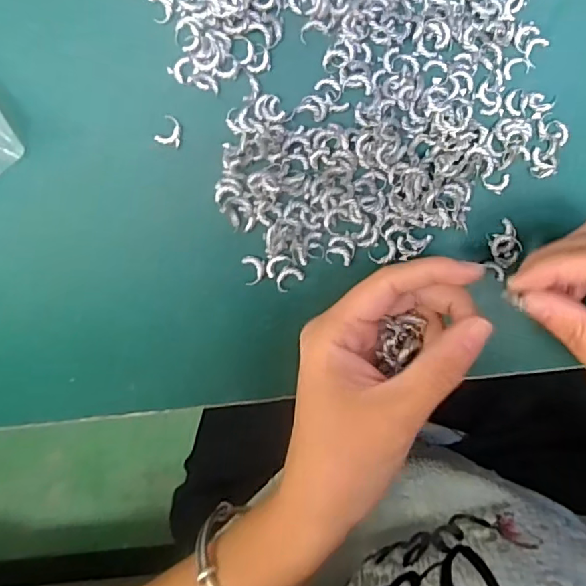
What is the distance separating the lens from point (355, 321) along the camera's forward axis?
0.224m

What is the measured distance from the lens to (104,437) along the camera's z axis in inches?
46.11

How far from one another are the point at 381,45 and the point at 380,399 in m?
0.171

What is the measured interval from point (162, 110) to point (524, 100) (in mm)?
189

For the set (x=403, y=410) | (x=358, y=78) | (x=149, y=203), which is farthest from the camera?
(x=149, y=203)

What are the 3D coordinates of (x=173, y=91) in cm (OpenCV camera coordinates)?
(-5.9, -10.6, 26.6)

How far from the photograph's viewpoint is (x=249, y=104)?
0.859 feet

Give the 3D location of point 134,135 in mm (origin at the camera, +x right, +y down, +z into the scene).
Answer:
(-79, -85, 276)

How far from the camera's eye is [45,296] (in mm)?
307

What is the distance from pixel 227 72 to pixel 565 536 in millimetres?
279

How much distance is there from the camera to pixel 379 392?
21.9cm

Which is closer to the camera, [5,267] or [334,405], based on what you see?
[334,405]

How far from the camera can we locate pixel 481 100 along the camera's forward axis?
25.0 cm

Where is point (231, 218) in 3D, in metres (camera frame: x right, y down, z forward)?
(-0.030, -0.042, 0.280)

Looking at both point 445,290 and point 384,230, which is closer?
point 445,290

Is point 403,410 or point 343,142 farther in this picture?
point 343,142

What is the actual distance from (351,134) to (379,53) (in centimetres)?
4.5

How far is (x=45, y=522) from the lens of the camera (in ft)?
4.057

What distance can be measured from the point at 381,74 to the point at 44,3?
0.174 meters

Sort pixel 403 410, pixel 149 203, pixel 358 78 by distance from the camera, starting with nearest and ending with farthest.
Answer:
pixel 403 410 → pixel 358 78 → pixel 149 203

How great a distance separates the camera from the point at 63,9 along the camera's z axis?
264 mm

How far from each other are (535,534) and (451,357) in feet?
0.348

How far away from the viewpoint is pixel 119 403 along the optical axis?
31.9cm
